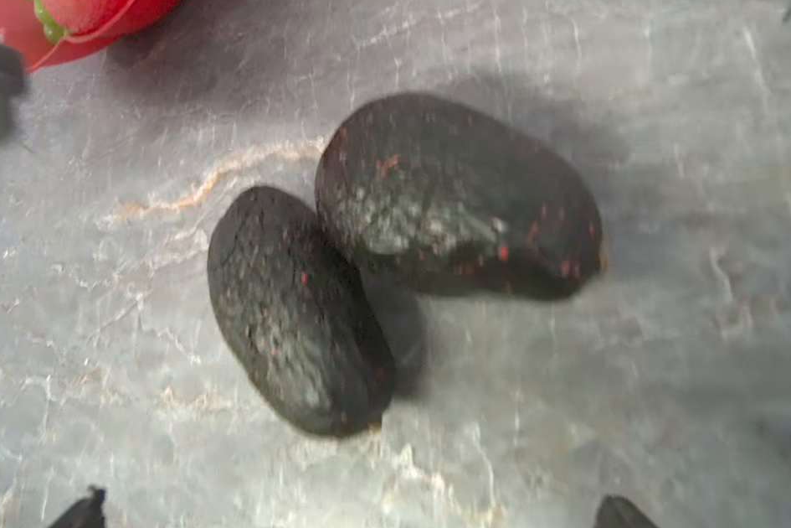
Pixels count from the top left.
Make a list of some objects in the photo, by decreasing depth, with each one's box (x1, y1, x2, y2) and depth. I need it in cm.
dark avocado: [208, 186, 397, 436], 17.7 cm
dark avocado: [316, 93, 604, 299], 15.6 cm

